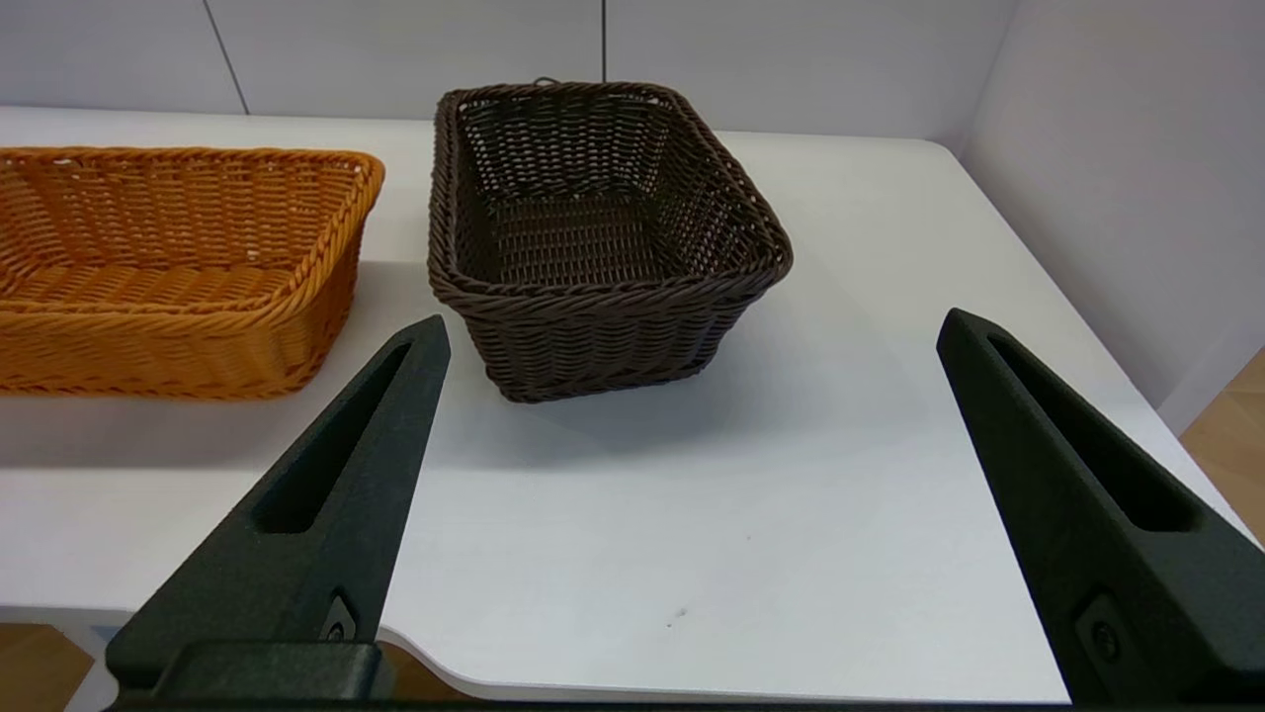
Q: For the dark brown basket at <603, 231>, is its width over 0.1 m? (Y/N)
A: Y
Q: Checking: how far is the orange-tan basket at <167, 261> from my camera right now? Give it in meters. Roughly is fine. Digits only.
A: 0.47
